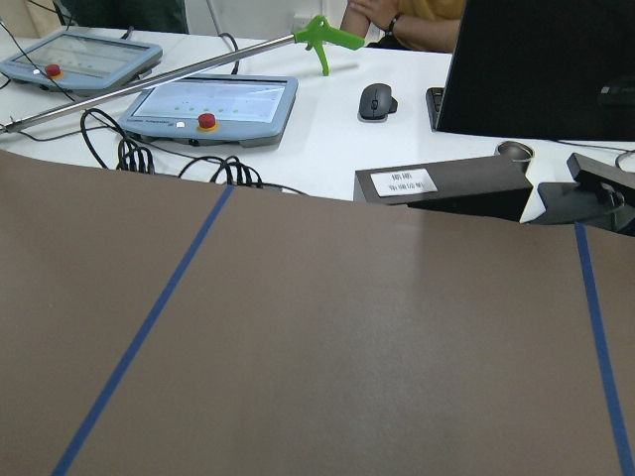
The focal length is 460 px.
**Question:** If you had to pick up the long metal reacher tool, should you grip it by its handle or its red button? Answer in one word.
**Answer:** Handle

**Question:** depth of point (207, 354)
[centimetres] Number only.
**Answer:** 40.0

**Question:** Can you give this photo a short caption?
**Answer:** Brown surface beside a cluttered white desk

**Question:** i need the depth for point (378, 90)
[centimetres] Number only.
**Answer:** 85.3

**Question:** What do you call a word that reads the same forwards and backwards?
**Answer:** A palindrome

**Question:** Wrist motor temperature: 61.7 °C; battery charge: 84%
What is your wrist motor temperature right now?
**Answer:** My wrist motor temperature is 61.7 °C.

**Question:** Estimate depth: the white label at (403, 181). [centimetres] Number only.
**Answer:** 60.7

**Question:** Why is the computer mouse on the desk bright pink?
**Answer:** The computer mouse isn't pink; it's black or dark grey.

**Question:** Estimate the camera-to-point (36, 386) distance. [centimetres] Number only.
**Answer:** 37.8

